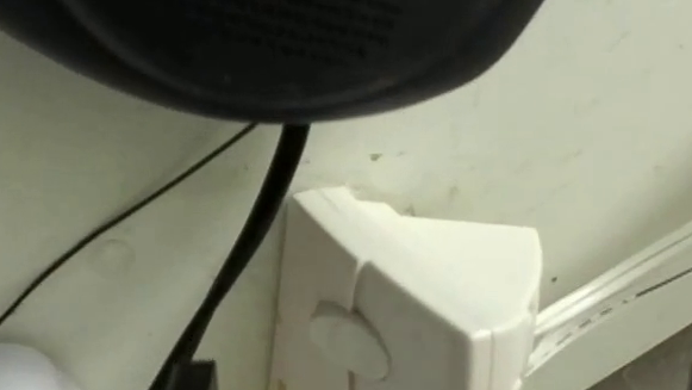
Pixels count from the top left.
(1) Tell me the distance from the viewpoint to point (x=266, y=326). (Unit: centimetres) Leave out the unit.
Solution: 24.7
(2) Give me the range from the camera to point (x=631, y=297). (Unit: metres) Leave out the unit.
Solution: 0.287
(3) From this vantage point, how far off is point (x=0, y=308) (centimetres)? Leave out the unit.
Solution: 20.3
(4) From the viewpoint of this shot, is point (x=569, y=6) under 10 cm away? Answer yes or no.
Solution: No
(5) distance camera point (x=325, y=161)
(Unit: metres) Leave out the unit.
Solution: 0.228
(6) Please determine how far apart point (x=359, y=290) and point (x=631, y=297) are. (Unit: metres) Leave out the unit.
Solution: 0.118
